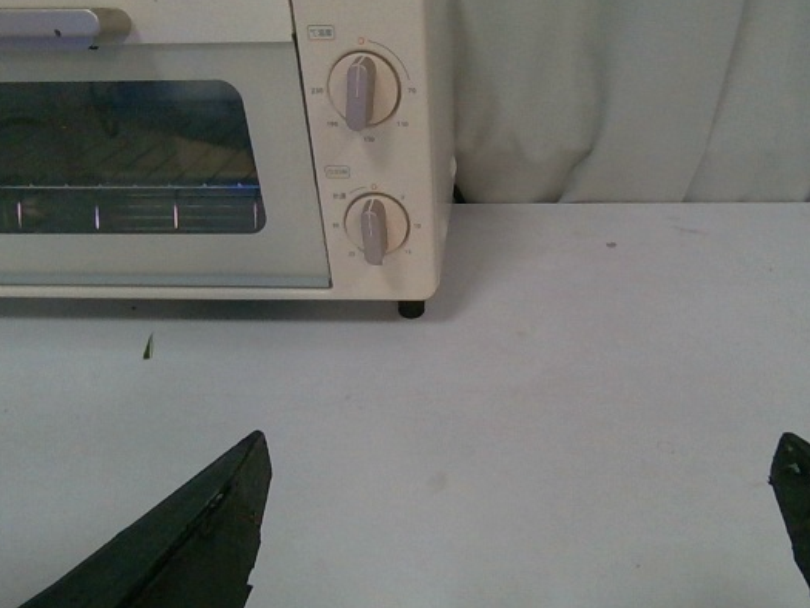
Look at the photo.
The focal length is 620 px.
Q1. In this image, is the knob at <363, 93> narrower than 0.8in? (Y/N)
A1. N

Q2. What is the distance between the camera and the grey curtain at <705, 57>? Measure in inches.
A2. 19.5in

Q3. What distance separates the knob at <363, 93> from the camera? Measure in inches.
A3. 11.9in

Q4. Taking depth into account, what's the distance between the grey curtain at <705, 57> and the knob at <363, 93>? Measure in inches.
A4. 12.9in

